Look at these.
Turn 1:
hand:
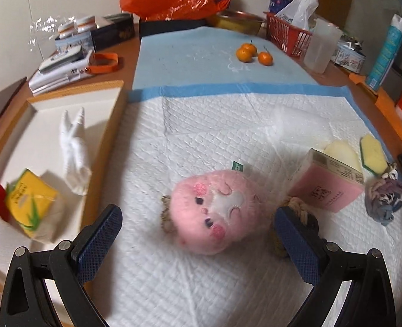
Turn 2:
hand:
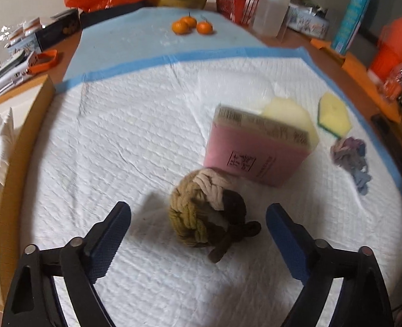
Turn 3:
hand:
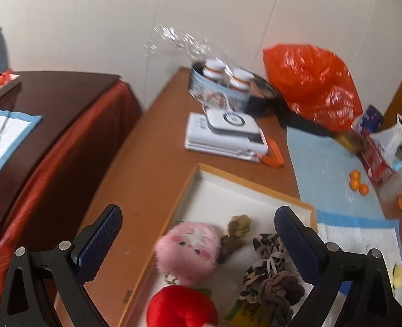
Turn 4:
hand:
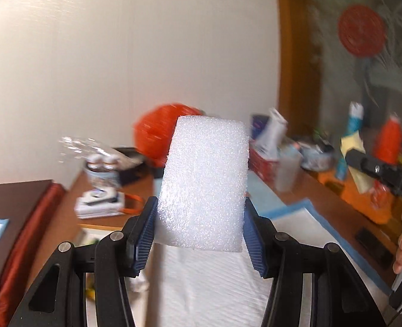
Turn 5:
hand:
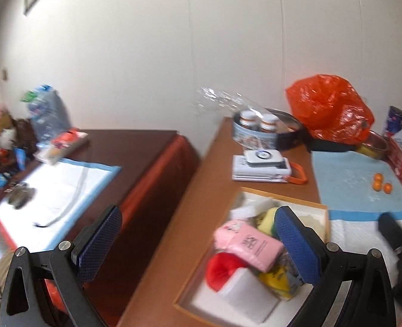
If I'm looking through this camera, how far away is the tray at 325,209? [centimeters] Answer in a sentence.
Measured from the camera, the tray at 325,209 is 31.8 centimetres away.
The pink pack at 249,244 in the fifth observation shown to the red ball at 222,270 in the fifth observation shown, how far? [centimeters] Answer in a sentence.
As the crow flies, the pink pack at 249,244 in the fifth observation shown to the red ball at 222,270 in the fifth observation shown is 5.4 centimetres.
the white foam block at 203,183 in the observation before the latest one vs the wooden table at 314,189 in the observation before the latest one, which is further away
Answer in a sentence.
Between the white foam block at 203,183 in the observation before the latest one and the wooden table at 314,189 in the observation before the latest one, the one lying at greater depth is the wooden table.
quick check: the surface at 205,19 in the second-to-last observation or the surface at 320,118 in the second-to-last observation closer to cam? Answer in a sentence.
Of the surface at 205,19 in the second-to-last observation and the surface at 320,118 in the second-to-last observation, nearest the camera position is the surface at 205,19 in the second-to-last observation.
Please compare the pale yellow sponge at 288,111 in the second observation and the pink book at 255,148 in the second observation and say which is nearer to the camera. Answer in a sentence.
From the camera's viewpoint, the closer of the pale yellow sponge at 288,111 in the second observation and the pink book at 255,148 in the second observation is the pink book.
